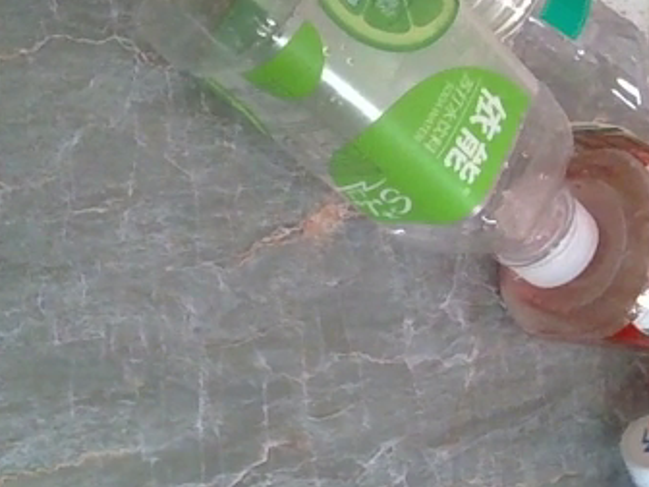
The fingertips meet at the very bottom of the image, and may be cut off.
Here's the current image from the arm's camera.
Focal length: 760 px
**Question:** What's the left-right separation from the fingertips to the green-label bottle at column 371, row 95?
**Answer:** right: 0.2 centimetres

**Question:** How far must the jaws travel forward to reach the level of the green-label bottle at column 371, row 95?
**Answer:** 10.7 centimetres

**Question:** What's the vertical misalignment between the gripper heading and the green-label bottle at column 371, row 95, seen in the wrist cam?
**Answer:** up: 1.2 centimetres

